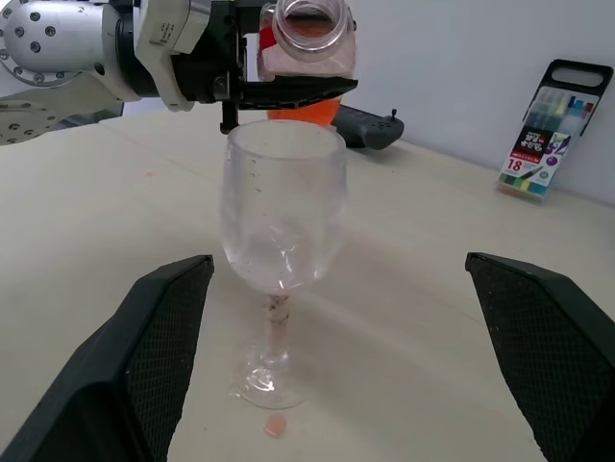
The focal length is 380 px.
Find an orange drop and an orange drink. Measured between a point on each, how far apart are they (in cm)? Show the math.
Orange drop: pixel (276, 424), depth ≈ 23.9 cm
Orange drink: pixel (308, 108), depth ≈ 24.8 cm
Offset across the image ≈ 20.4 cm
Depth offset = 24.8 - 23.9 = 0.9 cm
Distance = √(offset across the image² + depth offset²) = √(20.4² + 0.9²) = 20.4 cm
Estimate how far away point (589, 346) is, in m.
0.06
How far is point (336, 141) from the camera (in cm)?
19.6
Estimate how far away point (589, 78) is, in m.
0.51
